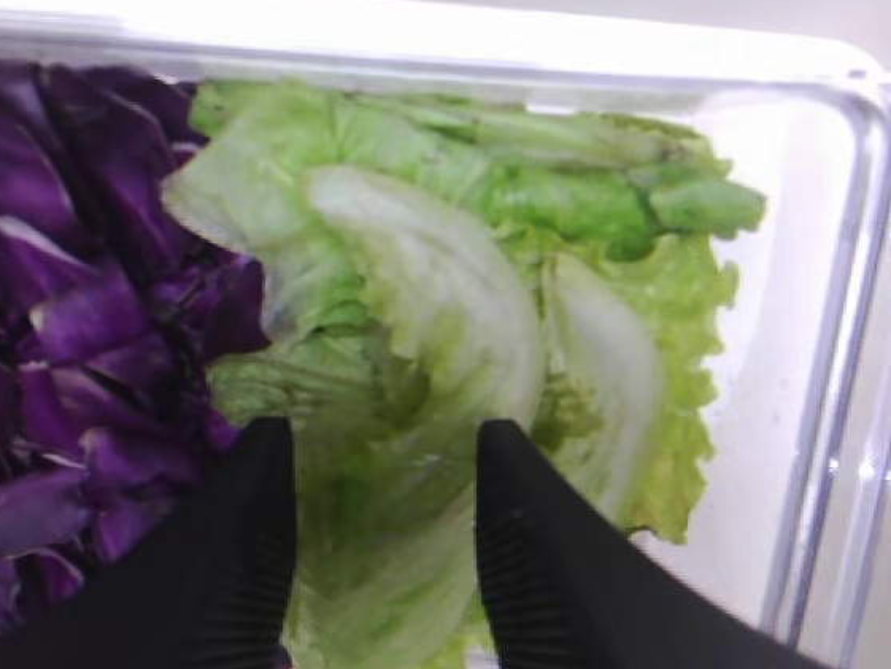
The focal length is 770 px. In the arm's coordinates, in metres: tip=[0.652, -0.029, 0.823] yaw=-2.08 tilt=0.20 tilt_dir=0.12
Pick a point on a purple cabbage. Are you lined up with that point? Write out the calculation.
Purple cabbage: pixel (27, 337)
Spot straight below the gripper: (391, 452)
Offset right in the image ≈ -0.068 m
Offset up in the image ≈ 0.013 m
Image right, in the arm's axes = (cos(yaw), sin(yaw)) = (cos(-2.08), sin(-2.08)) = (-0.487, -0.873)
Image up, in the arm's axes = (-sin(yaw), cos(yaw)) = (0.873, -0.487)
Move = offset right × image right + offset up × image up = -0.068 × (-0.487, -0.873) + 0.013 × (0.873, -0.487) = (0.044, 0.053) m
New position = tip + move = (0.652, -0.029) + (0.044, 0.053) = (0.696, 0.024) m
Distance to move = √(0.044² + 0.053²) = 0.069 m
Lined up (within 0.02 m)? 0.069 ≥ 0.02, so no
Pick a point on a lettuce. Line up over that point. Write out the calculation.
Lettuce: pixel (461, 337)
Spot straight below the gripper: (391, 452)
Offset right in the image ≈ 0.011 m
Offset up in the image ≈ 0.021 m
Image right, in the arm's axes = (cos(yaw), sin(yaw)) = (cos(-2.08), sin(-2.08)) = (-0.487, -0.873)
Image up, in the arm's axes = (-sin(yaw), cos(yaw)) = (0.873, -0.487)
Move = offset right × image right + offset up × image up = 0.011 × (-0.487, -0.873) + 0.021 × (0.873, -0.487) = (0.013, -0.020) m
New position = tip + move = (0.652, -0.029) + (0.013, -0.020) = (0.665, -0.049) m
Distance to move = √(0.013² + (-0.020)²) = 0.024 m
Lined up before moving (within 0.02 m)? 0.024 ≥ 0.02, so no
